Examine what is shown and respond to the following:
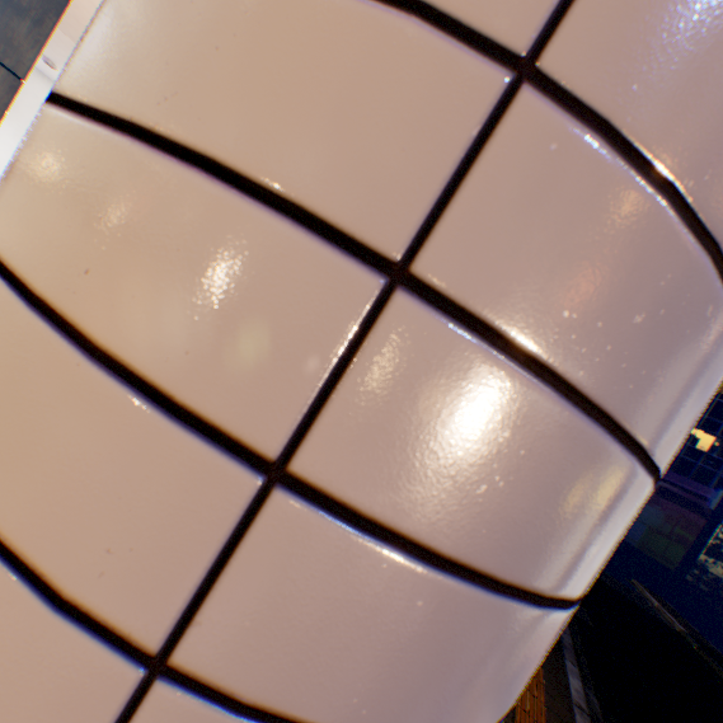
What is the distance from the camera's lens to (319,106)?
0.50 meters

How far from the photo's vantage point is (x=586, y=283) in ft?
1.72

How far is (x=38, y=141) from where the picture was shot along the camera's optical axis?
67cm

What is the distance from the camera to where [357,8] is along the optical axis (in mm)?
508

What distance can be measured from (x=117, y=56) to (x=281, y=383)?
598 mm

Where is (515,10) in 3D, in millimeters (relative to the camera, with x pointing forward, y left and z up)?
(493, -178, 406)

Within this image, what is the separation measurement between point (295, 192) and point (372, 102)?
139 millimetres

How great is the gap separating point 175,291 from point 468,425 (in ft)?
1.32

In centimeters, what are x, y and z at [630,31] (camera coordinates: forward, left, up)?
(50, -32, 39)

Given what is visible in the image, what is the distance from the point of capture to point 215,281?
0.50 m

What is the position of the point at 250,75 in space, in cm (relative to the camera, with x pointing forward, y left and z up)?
(52, 14, 36)

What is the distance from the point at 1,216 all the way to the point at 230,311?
0.50 m

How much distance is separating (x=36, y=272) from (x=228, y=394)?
1.21 ft

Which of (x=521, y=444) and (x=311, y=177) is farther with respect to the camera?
(x=521, y=444)

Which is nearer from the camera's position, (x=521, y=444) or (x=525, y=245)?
(x=525, y=245)

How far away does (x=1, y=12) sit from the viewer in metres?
2.32

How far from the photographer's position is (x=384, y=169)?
49cm

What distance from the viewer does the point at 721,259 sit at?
60 centimetres

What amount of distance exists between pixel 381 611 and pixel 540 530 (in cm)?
25

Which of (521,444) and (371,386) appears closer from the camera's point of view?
(371,386)

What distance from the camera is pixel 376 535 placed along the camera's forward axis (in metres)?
0.50
